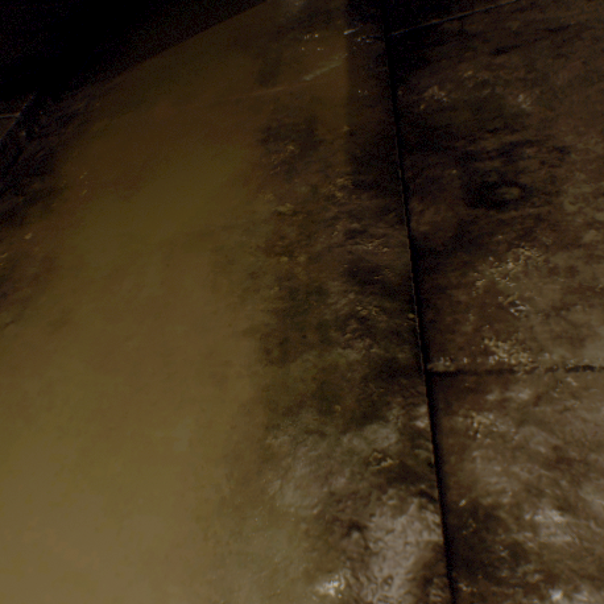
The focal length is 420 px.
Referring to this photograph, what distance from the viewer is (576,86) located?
1073mm

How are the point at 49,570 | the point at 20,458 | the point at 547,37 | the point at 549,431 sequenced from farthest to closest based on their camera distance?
1. the point at 547,37
2. the point at 20,458
3. the point at 49,570
4. the point at 549,431

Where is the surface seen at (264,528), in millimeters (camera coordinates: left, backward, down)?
(76, -843, 426)

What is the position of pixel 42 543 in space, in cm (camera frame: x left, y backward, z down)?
(55, -91, 51)

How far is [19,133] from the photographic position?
1795 mm

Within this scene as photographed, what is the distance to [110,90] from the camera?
6.49ft

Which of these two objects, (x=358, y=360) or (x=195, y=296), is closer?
(x=358, y=360)

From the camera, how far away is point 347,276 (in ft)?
3.62

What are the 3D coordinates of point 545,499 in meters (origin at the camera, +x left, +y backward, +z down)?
(-0.35, -0.67, 0.28)

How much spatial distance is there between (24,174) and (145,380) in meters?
1.30

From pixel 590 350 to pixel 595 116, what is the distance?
606mm

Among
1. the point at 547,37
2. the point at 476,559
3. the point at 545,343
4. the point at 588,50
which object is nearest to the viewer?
the point at 476,559

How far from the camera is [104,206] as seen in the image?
4.85 ft

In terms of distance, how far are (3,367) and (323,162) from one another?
1.15 meters

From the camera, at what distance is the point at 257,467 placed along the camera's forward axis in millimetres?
903

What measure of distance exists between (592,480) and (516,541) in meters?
0.14

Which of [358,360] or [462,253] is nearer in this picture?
[462,253]

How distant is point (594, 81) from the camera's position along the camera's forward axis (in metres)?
1.06

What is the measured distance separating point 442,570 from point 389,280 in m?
0.59

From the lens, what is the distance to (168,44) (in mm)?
2121

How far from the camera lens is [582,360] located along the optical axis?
75 centimetres

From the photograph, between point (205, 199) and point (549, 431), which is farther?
point (205, 199)

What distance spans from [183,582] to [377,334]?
62 cm
